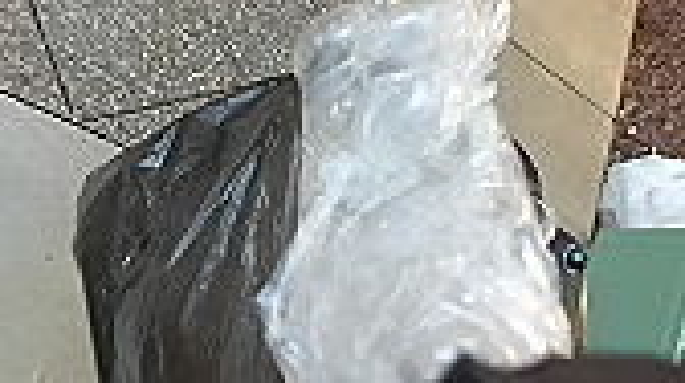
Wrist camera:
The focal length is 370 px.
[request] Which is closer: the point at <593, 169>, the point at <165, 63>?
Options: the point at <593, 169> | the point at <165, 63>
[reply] the point at <165, 63>
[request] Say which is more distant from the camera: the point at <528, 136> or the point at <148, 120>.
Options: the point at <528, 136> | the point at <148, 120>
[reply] the point at <528, 136>
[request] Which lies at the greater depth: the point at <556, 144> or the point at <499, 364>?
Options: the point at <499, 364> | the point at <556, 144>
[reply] the point at <556, 144>
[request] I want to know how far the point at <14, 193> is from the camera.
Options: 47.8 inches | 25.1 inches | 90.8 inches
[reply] 25.1 inches
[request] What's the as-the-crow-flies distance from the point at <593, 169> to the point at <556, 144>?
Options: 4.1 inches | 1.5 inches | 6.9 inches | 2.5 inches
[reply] 6.9 inches
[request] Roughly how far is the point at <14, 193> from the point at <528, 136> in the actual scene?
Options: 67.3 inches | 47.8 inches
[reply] 47.8 inches
